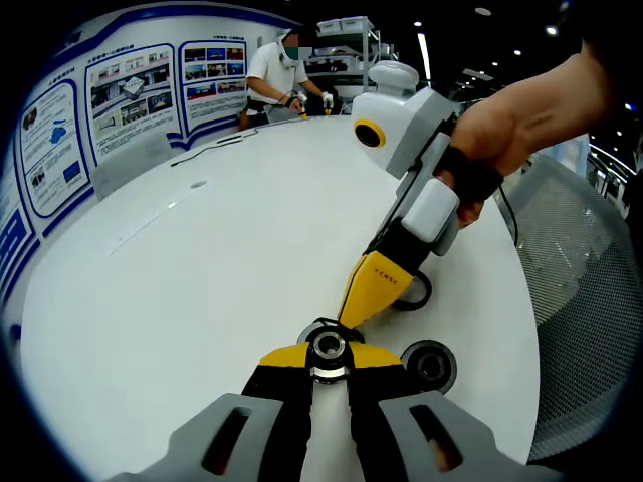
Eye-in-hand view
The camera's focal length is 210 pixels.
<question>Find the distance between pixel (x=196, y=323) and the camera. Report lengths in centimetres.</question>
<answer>15.0</answer>
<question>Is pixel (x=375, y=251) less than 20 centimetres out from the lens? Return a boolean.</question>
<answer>true</answer>
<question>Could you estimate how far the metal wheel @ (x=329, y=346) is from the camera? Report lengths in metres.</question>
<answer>0.129</answer>
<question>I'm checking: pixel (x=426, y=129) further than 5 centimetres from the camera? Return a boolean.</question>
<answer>true</answer>
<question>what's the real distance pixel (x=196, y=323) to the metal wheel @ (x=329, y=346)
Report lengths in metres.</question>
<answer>0.115</answer>
